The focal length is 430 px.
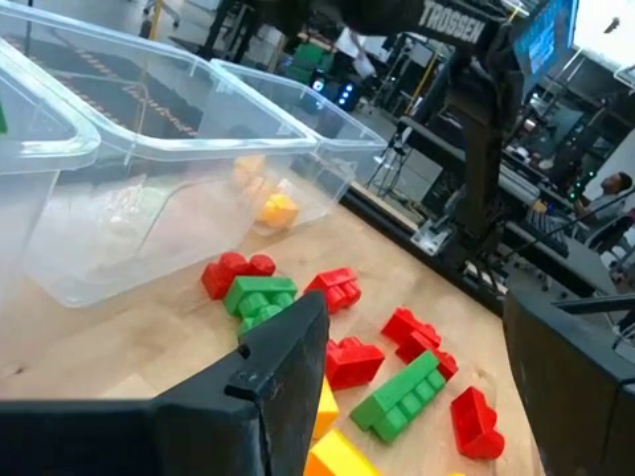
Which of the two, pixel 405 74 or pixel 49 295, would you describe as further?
pixel 405 74

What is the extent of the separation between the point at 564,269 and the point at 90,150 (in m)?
1.141

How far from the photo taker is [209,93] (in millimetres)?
496

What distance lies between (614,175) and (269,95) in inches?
220.55

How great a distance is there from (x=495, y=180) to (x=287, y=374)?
62.1cm

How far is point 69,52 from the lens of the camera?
1.201 ft

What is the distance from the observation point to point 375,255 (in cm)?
67.3

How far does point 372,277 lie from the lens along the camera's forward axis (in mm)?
606

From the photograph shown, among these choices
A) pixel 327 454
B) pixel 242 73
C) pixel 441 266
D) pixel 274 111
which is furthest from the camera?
pixel 441 266

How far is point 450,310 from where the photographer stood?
640 mm

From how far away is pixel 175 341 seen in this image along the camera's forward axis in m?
0.349

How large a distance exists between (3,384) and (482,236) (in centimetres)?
64.5

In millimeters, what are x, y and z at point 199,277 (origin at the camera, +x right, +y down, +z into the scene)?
(-113, 38, 429)

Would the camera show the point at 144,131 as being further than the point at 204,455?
Yes

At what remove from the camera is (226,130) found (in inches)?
19.54

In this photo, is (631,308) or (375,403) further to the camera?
(631,308)

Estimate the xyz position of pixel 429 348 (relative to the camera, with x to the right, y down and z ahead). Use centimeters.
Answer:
(12.5, 12.4, 46.7)

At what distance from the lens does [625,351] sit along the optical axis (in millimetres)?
63

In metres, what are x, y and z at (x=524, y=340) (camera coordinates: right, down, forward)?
(0.041, 0.021, 0.081)

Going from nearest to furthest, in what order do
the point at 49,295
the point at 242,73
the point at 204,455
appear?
the point at 204,455 → the point at 49,295 → the point at 242,73

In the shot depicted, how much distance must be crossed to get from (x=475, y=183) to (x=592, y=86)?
5.334 meters

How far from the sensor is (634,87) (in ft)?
14.906

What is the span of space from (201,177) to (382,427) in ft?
0.820
